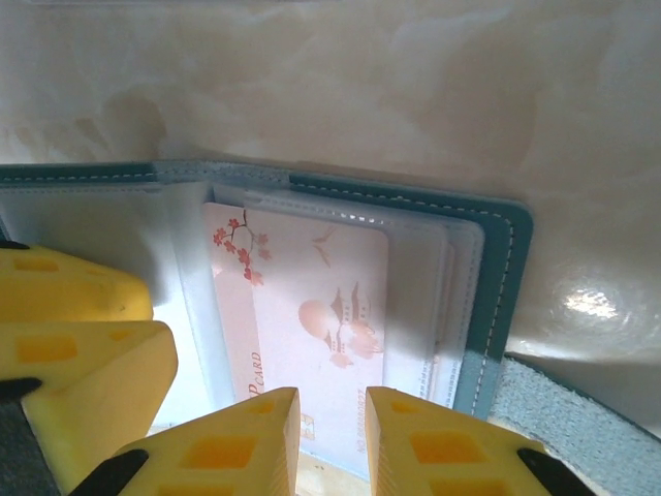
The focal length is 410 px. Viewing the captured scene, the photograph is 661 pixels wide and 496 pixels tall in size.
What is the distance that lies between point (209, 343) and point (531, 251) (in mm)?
100

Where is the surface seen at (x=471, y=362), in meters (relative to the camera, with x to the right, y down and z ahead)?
(0.036, 0.028, 0.104)

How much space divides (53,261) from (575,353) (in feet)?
0.455

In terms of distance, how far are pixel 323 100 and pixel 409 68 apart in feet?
0.069

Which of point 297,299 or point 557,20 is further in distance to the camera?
point 297,299

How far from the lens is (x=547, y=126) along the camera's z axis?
7.8 cm

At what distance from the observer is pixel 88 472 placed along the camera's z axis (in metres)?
0.074

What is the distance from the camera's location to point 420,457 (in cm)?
6.8

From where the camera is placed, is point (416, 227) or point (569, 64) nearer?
point (569, 64)

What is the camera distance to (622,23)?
6.7 centimetres

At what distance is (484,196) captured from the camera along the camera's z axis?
88 millimetres

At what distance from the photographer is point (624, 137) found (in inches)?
2.88

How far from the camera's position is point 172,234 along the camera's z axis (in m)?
0.114

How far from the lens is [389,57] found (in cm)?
8.4

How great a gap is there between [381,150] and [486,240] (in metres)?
0.031

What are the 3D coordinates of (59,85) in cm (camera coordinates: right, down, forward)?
(-8.7, -5.4, 12.9)

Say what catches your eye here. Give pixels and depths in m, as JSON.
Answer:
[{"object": "card holder", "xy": [504, 300], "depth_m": 0.096}]

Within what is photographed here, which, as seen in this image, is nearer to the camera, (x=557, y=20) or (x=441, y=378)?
(x=557, y=20)
